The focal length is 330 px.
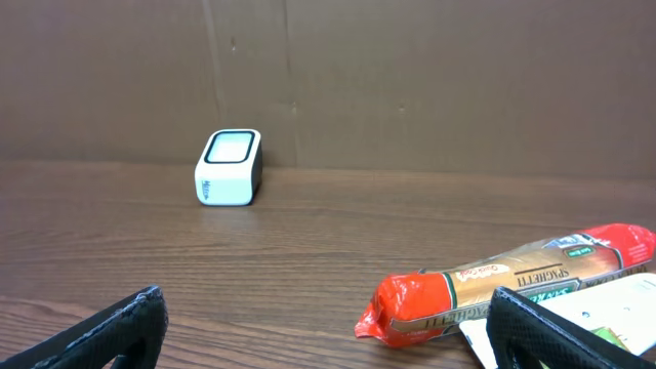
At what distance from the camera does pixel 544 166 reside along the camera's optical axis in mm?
570

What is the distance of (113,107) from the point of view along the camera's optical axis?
67.7 cm

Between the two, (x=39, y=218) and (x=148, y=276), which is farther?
(x=39, y=218)

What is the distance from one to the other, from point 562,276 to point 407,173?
1.105 feet

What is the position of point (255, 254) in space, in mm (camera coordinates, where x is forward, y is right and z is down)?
(411, -86, 89)

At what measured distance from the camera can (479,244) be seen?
0.414 meters

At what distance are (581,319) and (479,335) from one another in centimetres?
8.8

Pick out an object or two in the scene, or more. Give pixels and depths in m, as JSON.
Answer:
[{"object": "brown cardboard wall", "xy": [411, 83], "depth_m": 0.554}, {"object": "white barcode scanner", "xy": [228, 167], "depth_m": 0.510}]

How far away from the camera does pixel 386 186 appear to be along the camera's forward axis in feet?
1.864

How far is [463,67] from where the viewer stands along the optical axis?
20.76 inches

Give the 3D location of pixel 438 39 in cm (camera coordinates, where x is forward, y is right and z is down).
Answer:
(51.7, 17.7, -22.5)

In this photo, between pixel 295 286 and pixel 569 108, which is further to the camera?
pixel 569 108

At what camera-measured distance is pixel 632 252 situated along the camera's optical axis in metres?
0.318

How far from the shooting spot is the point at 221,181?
508mm

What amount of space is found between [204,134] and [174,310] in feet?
1.349

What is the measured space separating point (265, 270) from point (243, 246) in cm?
6.0

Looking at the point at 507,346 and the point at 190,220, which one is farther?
the point at 190,220

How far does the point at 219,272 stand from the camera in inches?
15.19
